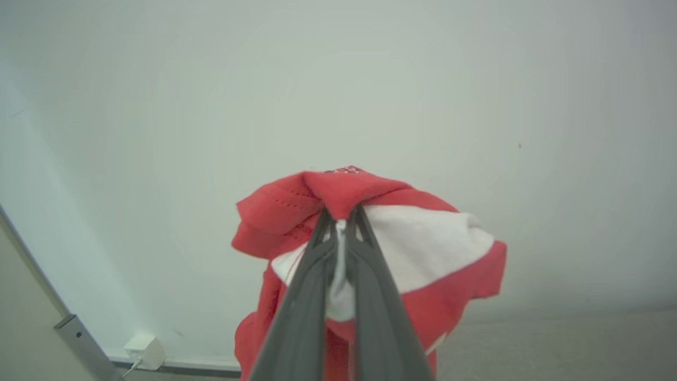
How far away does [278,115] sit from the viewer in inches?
18.38

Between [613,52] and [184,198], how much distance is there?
80.2 centimetres

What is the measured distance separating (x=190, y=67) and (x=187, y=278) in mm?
482

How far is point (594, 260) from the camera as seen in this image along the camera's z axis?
45.7cm

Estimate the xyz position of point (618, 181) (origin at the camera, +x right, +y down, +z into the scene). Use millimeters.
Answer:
(463, -33, 408)

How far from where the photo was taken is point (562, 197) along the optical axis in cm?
43.2

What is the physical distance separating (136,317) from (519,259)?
0.99 meters

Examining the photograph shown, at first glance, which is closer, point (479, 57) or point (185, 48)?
point (479, 57)

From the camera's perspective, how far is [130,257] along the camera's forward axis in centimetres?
64.3

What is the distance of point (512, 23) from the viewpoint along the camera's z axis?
36.7 cm

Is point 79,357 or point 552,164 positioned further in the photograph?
point 79,357

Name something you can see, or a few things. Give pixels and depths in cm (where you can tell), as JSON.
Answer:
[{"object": "red jersey", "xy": [422, 237]}, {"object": "pale wall", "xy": [369, 80], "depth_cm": 42.5}]

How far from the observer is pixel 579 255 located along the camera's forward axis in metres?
0.46

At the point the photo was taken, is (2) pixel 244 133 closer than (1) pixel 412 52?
No

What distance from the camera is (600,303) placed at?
48.0 centimetres

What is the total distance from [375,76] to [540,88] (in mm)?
256

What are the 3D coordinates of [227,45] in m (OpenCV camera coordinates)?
(-0.198, -0.273, 0.440)

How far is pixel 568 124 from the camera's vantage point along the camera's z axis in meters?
0.40
